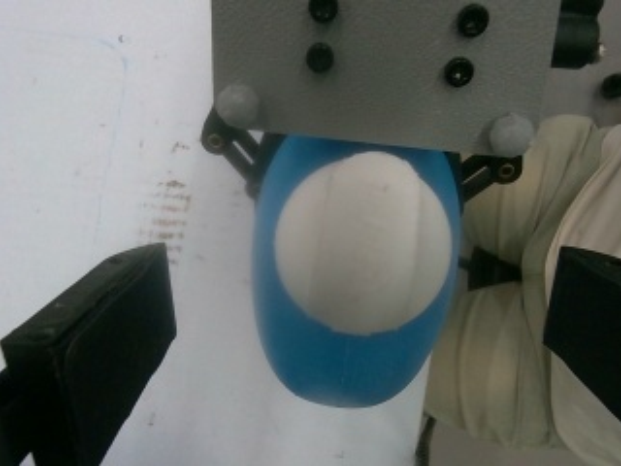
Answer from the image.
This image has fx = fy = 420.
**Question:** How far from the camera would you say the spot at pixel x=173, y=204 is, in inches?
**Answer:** 14.3

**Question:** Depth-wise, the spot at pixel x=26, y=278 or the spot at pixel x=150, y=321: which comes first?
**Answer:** spot at pixel x=150, y=321

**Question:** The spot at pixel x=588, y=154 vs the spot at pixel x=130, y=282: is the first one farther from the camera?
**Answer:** Yes

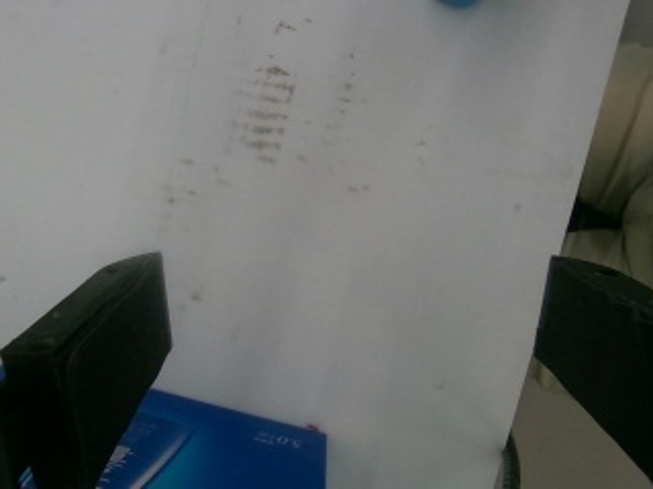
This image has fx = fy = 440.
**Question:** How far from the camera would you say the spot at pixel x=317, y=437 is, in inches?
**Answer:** 12.8

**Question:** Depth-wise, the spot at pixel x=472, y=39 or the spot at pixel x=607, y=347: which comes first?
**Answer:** spot at pixel x=607, y=347

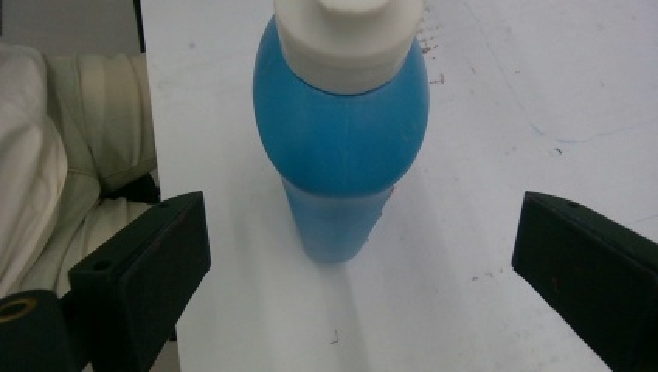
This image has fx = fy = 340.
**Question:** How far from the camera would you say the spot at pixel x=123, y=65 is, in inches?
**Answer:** 16.9

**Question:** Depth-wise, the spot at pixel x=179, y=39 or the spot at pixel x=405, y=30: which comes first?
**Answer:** spot at pixel x=405, y=30

